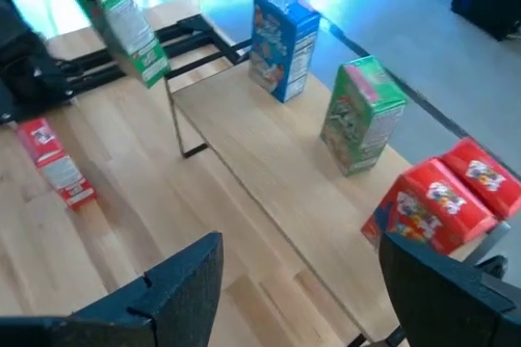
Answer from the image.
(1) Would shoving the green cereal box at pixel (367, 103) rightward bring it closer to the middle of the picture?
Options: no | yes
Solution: no
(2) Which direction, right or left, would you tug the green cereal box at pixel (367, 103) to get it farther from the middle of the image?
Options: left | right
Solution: right
